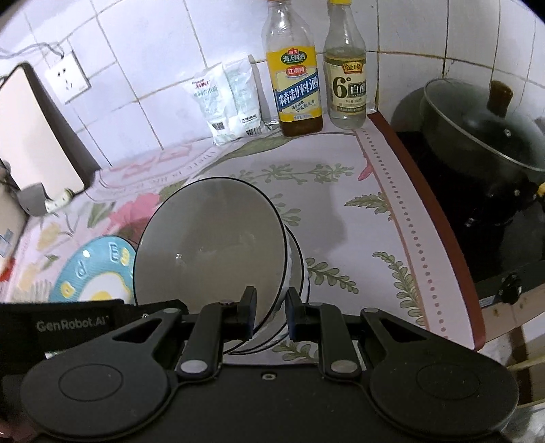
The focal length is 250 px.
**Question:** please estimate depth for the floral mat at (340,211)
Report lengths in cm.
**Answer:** Approx. 29.4 cm

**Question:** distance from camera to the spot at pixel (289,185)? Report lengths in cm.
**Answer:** Approx. 33.9 cm

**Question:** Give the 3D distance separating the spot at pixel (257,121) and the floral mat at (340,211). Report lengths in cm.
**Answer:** Approx. 22.6 cm

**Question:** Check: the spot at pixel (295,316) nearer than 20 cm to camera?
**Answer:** Yes

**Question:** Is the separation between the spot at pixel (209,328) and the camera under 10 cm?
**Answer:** Yes

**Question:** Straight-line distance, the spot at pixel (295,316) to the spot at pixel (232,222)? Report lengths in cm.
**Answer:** Approx. 9.7 cm

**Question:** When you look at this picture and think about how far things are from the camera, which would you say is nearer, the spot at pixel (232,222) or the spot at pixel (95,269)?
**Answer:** The spot at pixel (232,222)

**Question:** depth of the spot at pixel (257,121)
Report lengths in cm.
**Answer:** Approx. 40.3 cm

